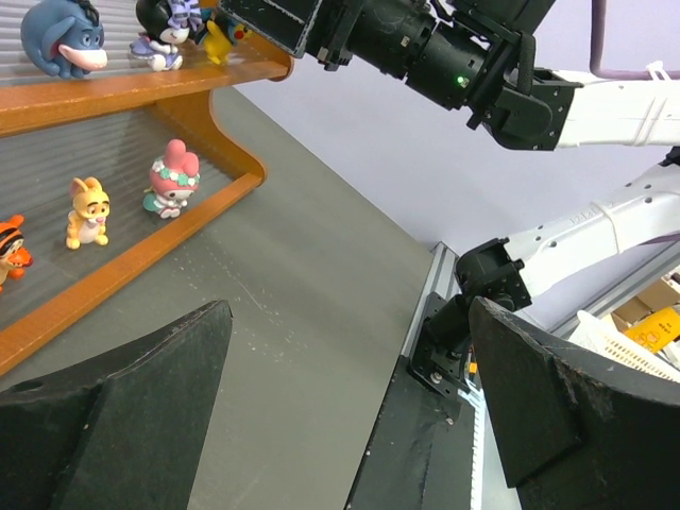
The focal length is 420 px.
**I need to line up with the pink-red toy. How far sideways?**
Maybe 6.1 in left.

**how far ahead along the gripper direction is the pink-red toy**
About 8.2 in along the axis.

